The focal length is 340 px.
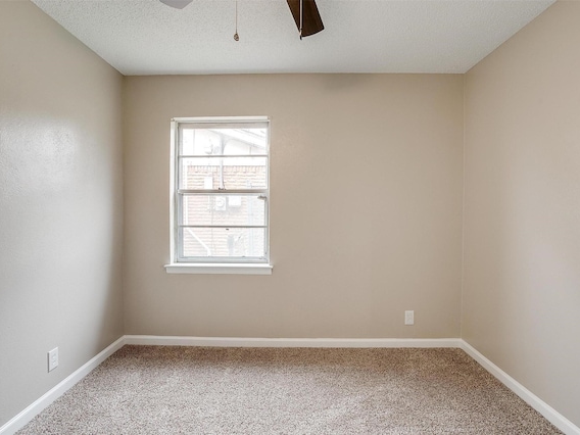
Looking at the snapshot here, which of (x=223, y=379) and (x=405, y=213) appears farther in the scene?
(x=405, y=213)

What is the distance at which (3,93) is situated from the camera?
1799 millimetres

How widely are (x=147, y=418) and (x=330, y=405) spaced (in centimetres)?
110

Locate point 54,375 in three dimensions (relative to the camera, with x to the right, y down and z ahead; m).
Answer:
(-1.52, 1.02, 2.20)

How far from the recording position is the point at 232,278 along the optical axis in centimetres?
303

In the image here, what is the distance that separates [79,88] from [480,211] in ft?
10.3

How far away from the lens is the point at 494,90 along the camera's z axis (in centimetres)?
252

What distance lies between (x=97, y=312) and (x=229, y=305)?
104 centimetres

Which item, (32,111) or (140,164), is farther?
(140,164)

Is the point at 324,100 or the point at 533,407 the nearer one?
the point at 533,407

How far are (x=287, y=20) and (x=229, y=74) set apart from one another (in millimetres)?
979

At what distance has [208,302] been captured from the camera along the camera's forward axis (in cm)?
304

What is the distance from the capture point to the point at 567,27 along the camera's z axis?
6.10 feet

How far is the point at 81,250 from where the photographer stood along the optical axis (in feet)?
8.16

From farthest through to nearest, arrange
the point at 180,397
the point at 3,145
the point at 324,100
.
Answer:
the point at 324,100 > the point at 180,397 > the point at 3,145

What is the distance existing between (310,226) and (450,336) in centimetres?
157

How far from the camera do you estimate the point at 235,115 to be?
2992mm

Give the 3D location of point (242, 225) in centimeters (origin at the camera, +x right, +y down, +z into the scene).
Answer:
(-43, 7, 311)

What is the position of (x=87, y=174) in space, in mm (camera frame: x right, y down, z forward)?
(-1514, -324, 2541)

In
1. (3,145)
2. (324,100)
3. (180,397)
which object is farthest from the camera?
(324,100)

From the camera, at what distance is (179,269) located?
3.01m

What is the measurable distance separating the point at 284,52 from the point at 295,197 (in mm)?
1155

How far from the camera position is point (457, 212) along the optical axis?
2.97 meters
